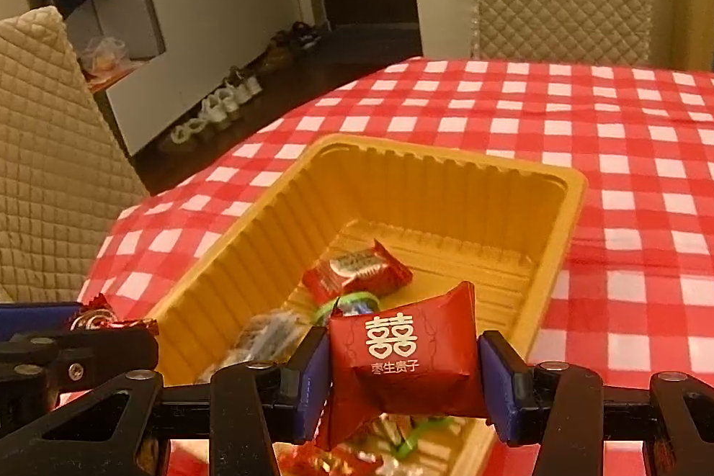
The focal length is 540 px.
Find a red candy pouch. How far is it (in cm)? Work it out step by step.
Position in the image: (372, 268)
Opposite edges: (310, 293), (399, 261)
Size in the image = √((399 - 310)² + (293 - 261)²) = 95 px
True size ≈ 6.6 cm
Distance from the camera = focal length · true size / size in the image = 540 · 6.6 / 95 = 37.5 cm
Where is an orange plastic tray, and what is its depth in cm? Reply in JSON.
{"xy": [484, 219], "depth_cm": 39.9}
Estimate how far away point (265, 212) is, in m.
0.37
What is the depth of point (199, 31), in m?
2.35
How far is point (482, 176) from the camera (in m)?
0.39
